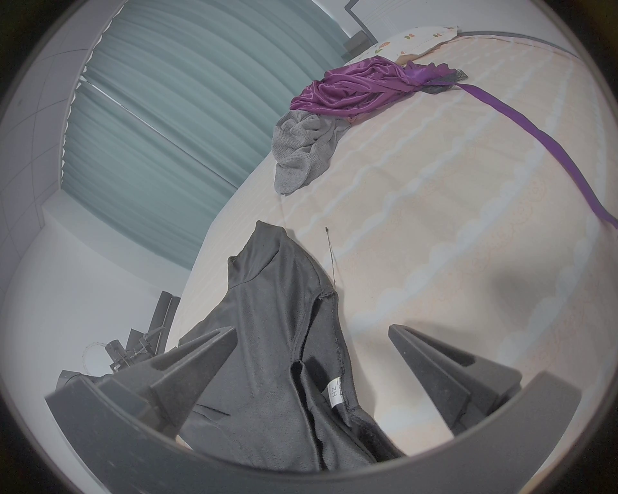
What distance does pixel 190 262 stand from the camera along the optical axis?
2122 mm

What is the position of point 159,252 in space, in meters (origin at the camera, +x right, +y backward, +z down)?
(-2.120, -1.872, 0.078)

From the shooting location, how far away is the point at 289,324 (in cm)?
16.6

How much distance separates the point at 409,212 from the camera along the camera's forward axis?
0.457 feet

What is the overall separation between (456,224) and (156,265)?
2842 mm

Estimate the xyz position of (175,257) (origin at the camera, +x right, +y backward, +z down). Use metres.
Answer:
(-1.906, -2.004, 0.148)

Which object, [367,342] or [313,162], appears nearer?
[367,342]

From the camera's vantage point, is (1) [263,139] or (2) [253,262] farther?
(1) [263,139]

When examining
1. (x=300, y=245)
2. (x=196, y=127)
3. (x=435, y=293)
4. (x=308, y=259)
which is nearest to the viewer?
(x=435, y=293)

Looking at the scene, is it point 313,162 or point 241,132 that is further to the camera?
point 241,132

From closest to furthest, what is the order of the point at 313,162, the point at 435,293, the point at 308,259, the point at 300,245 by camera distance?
1. the point at 435,293
2. the point at 308,259
3. the point at 300,245
4. the point at 313,162

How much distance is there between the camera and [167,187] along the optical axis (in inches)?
53.05

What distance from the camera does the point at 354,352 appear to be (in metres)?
0.115

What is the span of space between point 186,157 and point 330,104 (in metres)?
1.579

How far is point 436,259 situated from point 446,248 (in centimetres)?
1.1

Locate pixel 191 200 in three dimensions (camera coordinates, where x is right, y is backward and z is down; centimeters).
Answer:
(-124.6, -151.3, -49.5)

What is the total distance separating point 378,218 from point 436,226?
0.059m

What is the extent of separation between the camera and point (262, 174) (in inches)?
29.48

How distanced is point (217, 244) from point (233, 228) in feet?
0.501

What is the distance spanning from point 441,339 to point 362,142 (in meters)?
0.303

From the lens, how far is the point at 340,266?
169 millimetres

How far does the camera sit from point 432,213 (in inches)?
4.78

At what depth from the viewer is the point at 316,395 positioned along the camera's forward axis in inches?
3.85
